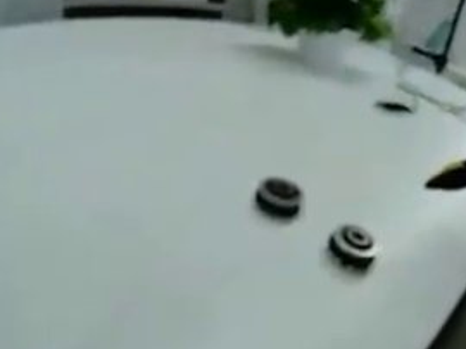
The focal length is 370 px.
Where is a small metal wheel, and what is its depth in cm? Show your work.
Location: (277, 194)
Edge pixels: (256, 198), (301, 198)
Size in pixels = 301 − 256 = 45 px
Real size ≈ 4.1 cm
Depth = focal length × real size ÷ size in pixels = 370 × 4.1 ÷ 45 = 33.7 cm
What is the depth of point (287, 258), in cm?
29.0
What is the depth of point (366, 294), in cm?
27.5
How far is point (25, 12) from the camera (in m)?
0.89
